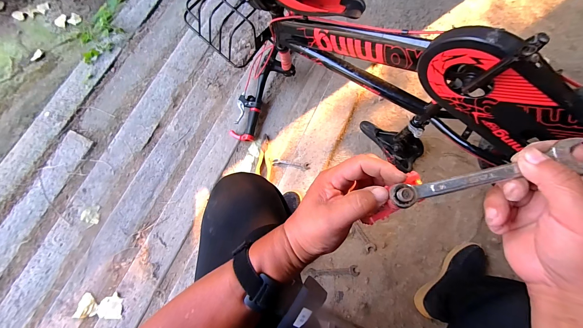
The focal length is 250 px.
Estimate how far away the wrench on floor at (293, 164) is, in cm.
85.8
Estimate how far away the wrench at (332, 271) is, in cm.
78.6
